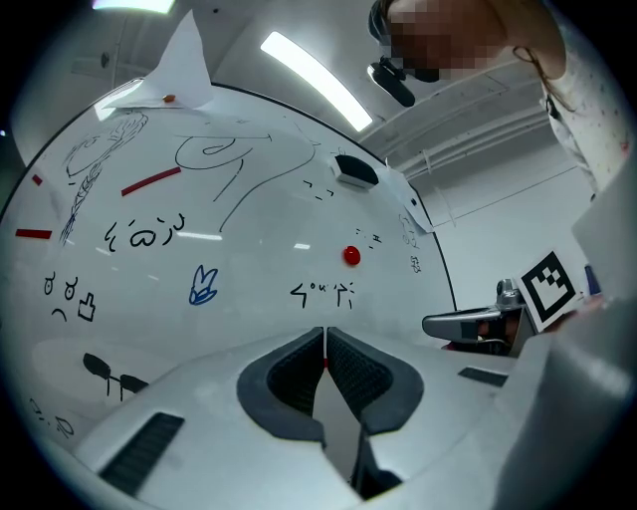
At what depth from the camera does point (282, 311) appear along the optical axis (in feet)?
0.484

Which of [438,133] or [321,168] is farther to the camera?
[438,133]

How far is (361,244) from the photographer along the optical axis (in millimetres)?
252

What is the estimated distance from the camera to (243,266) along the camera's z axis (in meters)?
0.144

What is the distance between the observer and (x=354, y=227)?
259 mm

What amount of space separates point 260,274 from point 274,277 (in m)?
0.015

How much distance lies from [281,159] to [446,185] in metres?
2.487

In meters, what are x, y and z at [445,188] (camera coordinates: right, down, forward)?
(1.770, -0.934, 1.677)

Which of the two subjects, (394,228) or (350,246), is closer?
(350,246)

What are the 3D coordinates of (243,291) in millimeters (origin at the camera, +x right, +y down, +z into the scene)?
(-76, 36, 135)

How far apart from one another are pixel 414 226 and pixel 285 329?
1.533 ft

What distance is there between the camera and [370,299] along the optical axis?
21.7 cm

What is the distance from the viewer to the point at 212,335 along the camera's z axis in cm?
10.7

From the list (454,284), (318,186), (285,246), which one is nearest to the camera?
(285,246)

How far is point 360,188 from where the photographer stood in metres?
0.327

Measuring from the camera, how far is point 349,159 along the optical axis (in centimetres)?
27.8

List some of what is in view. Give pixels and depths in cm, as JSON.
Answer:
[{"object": "red magnet", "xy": [350, 256], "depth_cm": 21.7}]

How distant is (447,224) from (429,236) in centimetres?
172.7
